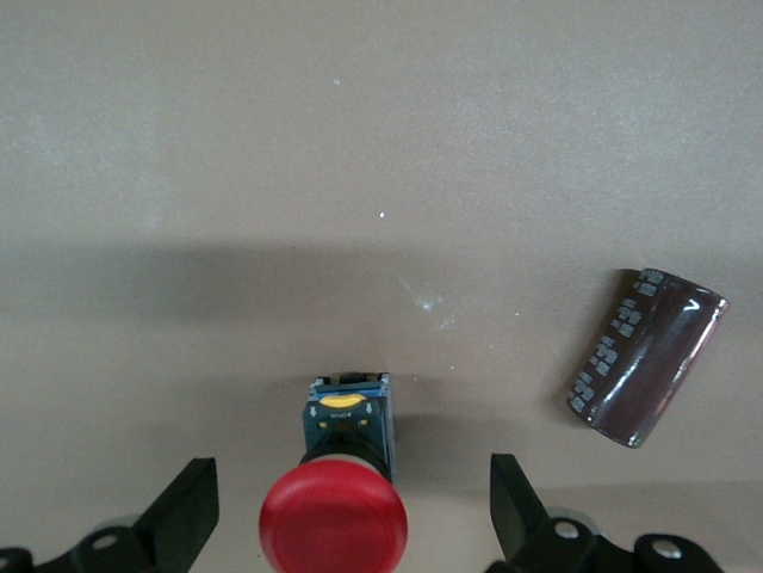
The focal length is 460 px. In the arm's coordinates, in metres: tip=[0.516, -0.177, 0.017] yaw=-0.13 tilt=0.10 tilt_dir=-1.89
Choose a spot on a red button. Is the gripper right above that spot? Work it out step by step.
Red button: pixel (332, 516)
Going straight down, the gripper lands at: (356, 466)
Gap right in the picture ≈ -0.002 m
Gap up in the picture ≈ 0.015 m, ignoring height (the point only appears below the landing spot because of the viewpoint)
Picture right, in the arm's axes = (cos(yaw), sin(yaw)) = (cos(-0.13), sin(-0.13)) = (0.992, -0.130)
Picture up, in the arm's axes = (-sin(yaw), cos(yaw)) = (0.130, 0.992)
Move = gap right · picture right + gap up · picture up = -0.002 · (0.992, -0.130) + 0.015 · (0.130, 0.992) = (0.000, 0.015) m
Goal = tip + move = (0.516, -0.177) + (0.000, 0.015) = (0.516, -0.162) m
Distance to move = √(0.000² + 0.015²) = 0.015 m
Lined up (within 0.02 m)? 0.015 < 0.02, so yes
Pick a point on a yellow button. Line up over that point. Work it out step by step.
Yellow button: pixel (348, 400)
Going straight down, the gripper lands at: (356, 466)
Gap right in the picture ≈ -0.001 m
Gap up in the picture ≈ 0.028 m
Picture right, in the arm's axes = (cos(yaw), sin(yaw)) = (cos(-0.13), sin(-0.13)) = (0.992, -0.130)
Picture up, in the arm's axes = (-sin(yaw), cos(yaw)) = (0.130, 0.992)
Move = gap right · picture right + gap up · picture up = -0.001 · (0.992, -0.130) + 0.028 · (0.130, 0.992) = (0.003, 0.028) m
Goal = tip + move = (0.516, -0.177) + (0.003, 0.028) = (0.519, -0.149) m
Distance to move = √(0.003² + 0.028²) = 0.028 m
Already lined up (within 0.02 m)? 0.028 ≥ 0.02, so no
